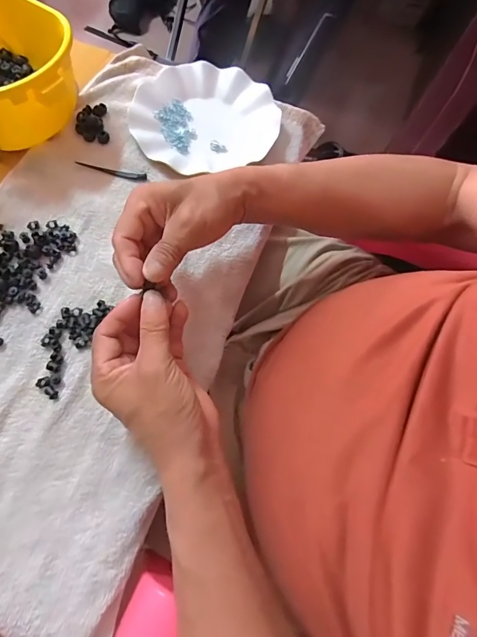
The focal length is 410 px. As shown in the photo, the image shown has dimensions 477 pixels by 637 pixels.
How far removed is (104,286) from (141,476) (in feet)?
0.589

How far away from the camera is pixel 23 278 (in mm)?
382

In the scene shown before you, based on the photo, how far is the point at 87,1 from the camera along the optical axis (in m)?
1.229

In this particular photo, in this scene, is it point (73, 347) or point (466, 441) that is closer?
point (466, 441)

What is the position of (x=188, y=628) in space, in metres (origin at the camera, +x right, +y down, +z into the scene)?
(-0.036, 0.187, 0.283)

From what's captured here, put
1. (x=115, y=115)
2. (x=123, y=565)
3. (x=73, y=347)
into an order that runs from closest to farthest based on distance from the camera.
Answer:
1. (x=123, y=565)
2. (x=73, y=347)
3. (x=115, y=115)

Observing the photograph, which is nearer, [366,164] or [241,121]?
[366,164]

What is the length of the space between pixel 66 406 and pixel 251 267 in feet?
0.744

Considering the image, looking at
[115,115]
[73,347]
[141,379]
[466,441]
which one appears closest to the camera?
[466,441]

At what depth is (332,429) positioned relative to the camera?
0.303 metres

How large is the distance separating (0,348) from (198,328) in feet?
0.625

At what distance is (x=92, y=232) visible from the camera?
41.5 centimetres

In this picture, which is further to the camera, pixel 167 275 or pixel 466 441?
pixel 167 275

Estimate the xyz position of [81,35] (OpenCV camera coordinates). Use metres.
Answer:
(-0.562, -1.013, 1.244)

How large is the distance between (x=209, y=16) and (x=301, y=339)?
1.400m

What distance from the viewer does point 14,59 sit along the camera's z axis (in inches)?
18.01

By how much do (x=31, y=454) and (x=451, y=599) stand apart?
296 millimetres

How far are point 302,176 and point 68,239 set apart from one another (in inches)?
9.79

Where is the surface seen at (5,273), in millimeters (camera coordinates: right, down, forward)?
(-239, -47, 379)

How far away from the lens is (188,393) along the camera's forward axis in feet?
0.997

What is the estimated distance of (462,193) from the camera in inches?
15.46

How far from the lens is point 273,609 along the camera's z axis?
12.14 inches

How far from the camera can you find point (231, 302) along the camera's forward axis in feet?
1.383
